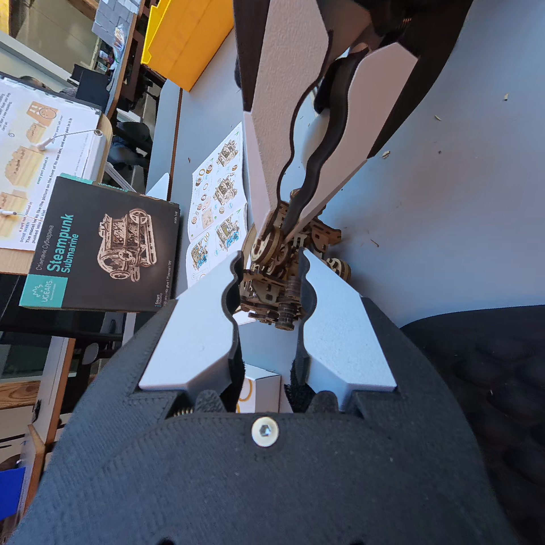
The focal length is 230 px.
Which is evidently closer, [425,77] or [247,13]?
[247,13]

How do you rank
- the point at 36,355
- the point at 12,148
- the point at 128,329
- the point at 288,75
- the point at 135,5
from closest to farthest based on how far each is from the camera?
the point at 288,75, the point at 12,148, the point at 128,329, the point at 135,5, the point at 36,355

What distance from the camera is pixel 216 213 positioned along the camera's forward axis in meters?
0.34

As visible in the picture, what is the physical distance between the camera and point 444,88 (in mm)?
164

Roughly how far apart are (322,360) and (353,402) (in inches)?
0.51

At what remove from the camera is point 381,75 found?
9.8 centimetres

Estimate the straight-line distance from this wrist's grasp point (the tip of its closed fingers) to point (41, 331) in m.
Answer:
1.19

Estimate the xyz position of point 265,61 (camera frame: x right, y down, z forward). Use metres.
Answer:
(-0.003, -0.082, 0.089)

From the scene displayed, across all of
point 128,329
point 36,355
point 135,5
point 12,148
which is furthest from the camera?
point 36,355

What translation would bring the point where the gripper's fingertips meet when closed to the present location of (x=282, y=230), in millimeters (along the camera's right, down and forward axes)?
(6, -11, -14)

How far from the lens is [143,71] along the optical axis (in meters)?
2.46

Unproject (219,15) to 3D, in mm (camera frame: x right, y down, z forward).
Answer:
(-99, -479, 426)

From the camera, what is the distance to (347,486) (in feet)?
0.14

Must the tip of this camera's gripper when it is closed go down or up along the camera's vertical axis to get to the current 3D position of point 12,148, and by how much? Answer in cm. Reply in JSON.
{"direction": "up", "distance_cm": 18.4}

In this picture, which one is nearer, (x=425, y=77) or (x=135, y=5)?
(x=425, y=77)

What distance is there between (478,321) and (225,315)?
125 millimetres

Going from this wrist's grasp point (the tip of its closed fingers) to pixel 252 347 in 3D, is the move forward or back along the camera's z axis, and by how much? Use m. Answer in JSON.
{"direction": "forward", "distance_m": 0.088}

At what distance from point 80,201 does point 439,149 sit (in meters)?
0.44

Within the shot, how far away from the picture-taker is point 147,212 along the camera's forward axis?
385 millimetres

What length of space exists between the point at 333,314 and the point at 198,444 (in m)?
0.06

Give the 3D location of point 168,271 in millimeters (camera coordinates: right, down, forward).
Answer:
(-174, -2, 383)

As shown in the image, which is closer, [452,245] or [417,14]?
[417,14]

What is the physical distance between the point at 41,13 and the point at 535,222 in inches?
282.02

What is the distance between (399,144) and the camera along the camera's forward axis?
178 mm

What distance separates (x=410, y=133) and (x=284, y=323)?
0.562 feet

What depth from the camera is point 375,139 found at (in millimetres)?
112

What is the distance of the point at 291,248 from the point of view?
0.15 metres
